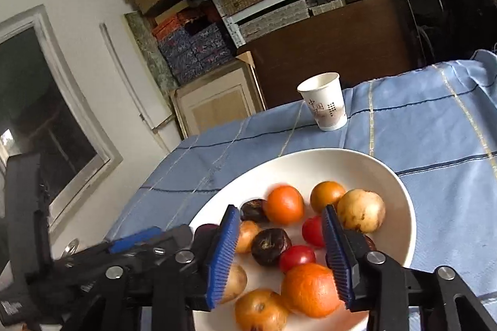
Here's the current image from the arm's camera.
1. Is the paper cup thinner than 10cm across? (Y/N)
Y
2. The paper cup is fixed. To meet it, should the small round red tomato @ column 312, row 229 go farther from the camera or closer to the camera? Reply with one of those two words.
farther
3. Starting from the small round red tomato @ column 312, row 229, which way in the image do you go to reach the paper cup: up or down?
up
